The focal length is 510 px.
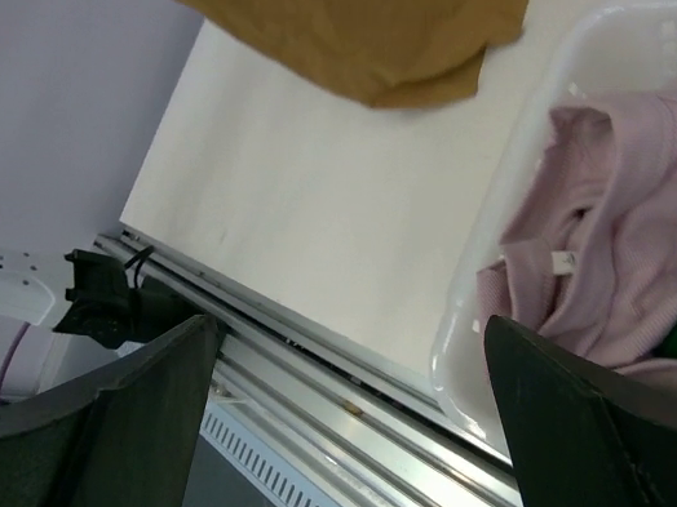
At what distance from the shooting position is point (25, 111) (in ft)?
2.412

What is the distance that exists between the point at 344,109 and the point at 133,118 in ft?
1.487

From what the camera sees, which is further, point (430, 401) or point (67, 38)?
point (67, 38)

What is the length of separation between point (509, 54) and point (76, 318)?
0.489 m

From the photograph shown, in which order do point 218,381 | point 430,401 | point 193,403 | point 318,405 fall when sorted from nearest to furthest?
point 193,403
point 430,401
point 318,405
point 218,381

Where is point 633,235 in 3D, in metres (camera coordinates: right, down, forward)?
(0.138, -0.008, 0.230)

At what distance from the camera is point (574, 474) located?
0.088 metres

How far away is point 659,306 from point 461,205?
0.220 metres

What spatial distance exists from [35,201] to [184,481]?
0.791m

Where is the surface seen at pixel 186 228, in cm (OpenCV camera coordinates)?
(-20.4, -3.3, 68.9)

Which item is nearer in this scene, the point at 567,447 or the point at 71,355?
the point at 567,447

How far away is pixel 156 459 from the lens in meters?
0.105

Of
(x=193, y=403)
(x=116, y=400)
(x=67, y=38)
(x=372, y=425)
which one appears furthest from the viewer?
(x=67, y=38)

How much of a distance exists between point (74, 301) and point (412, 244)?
340 millimetres

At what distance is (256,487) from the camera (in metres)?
0.482

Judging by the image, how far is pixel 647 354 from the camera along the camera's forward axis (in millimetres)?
226

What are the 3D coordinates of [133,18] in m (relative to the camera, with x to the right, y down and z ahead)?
(-0.321, -0.369, 0.802)

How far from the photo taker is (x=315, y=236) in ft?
1.737

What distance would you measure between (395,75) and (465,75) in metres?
0.064

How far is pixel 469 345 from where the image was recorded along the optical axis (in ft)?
0.927

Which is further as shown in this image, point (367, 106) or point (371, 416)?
point (367, 106)

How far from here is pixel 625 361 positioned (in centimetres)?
22.6

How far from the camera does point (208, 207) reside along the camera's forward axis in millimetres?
672
